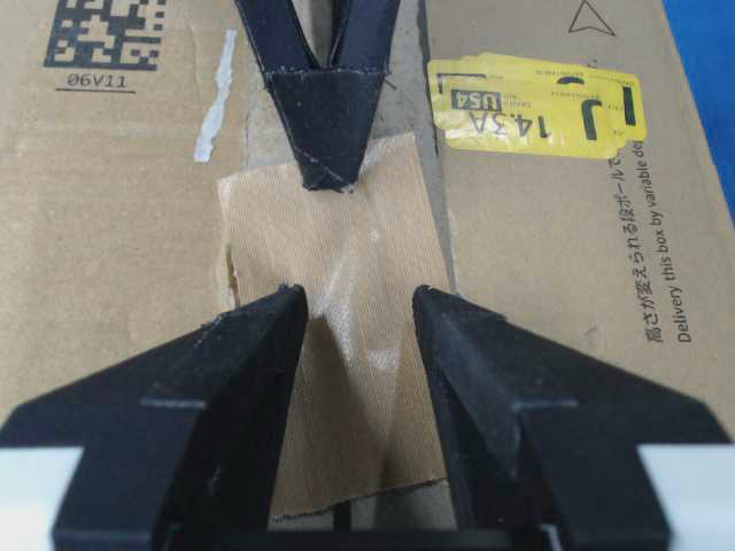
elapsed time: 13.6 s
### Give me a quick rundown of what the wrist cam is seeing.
The camera looks down at a cardboard box with a tan strip of tape on it, between two dark gripper fingers. A black tapered tool-like part reaches in from the top and touches the upper end of the tape. There's also a yellow sticker and some printed text on the right, with a blue surface at the right edge.

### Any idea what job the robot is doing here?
It seems to be handling a piece of tape on a cardboard box, either applying it or peeling it off.

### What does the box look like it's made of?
It looks like brown cardboard.

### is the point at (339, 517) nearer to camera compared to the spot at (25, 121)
yes

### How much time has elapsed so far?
13.6 s

